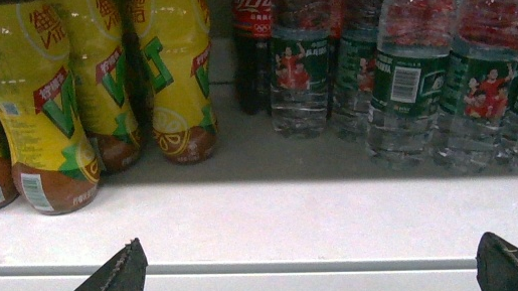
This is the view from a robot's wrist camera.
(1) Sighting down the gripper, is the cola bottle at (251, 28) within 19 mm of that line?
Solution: no
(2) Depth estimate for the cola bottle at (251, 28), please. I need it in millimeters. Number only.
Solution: 467
